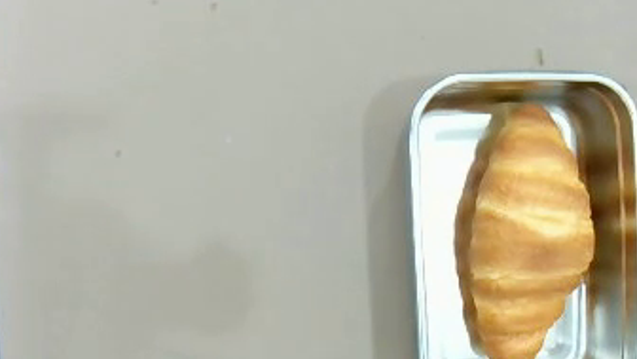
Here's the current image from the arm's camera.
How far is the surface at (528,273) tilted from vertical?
68°.
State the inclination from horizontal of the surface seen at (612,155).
60°.
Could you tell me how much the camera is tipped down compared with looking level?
84°.
